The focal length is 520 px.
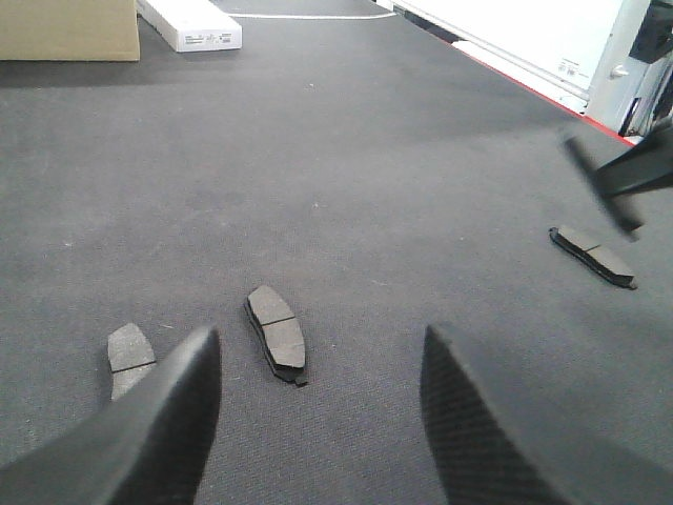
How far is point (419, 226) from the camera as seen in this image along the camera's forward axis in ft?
2.053

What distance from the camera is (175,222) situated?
57.9 centimetres

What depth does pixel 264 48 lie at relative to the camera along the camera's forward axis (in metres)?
1.133

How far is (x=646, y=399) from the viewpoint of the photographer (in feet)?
1.474

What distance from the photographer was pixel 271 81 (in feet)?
3.190

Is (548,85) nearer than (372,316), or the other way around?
(372,316)

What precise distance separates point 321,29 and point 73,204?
90.7 centimetres

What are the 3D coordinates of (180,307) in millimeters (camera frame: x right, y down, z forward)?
(-129, 70, 474)

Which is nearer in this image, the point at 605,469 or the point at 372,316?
the point at 605,469

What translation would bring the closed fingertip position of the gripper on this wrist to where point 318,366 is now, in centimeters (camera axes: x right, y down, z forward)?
(-0.4, 8.4, 31.7)

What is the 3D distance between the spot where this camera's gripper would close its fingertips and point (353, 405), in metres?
0.311

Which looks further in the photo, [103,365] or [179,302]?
[179,302]

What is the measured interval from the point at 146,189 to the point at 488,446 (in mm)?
597

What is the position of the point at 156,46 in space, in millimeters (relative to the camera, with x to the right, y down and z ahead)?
(-337, -373, 1058)

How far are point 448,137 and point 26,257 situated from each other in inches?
24.74

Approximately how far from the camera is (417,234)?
2.009 ft

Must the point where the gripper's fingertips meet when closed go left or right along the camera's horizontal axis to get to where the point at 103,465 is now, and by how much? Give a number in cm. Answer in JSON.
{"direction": "left", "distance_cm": 2.7}

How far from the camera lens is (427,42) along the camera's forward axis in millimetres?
1314

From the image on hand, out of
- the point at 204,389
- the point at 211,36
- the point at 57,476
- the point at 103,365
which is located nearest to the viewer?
the point at 57,476

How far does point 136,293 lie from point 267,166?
281mm

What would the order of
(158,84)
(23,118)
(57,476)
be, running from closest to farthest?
(57,476)
(23,118)
(158,84)

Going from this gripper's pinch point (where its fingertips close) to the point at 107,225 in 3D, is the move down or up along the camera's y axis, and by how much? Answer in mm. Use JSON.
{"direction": "up", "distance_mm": 36}

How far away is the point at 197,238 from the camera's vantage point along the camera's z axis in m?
0.559

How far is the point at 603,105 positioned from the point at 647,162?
649 mm

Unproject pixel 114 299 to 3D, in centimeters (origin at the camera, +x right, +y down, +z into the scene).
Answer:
(-18.9, 6.2, 47.4)

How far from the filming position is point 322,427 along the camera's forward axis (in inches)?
15.43

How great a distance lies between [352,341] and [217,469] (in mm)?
160
